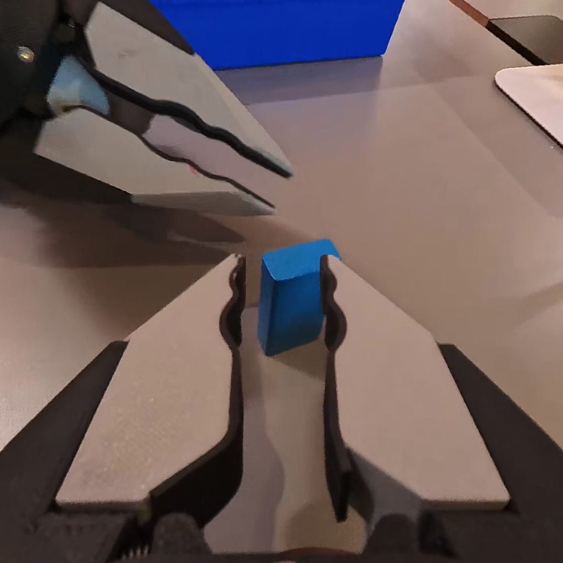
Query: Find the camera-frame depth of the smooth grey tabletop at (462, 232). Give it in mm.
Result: 270 millimetres
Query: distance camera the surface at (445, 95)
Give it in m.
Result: 0.375 metres
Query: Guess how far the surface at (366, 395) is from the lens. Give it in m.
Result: 0.080 metres
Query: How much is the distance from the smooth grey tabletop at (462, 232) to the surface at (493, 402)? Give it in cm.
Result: 21.3 centimetres
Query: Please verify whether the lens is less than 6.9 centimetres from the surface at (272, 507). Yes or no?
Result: No
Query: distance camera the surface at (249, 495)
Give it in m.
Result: 0.165 metres
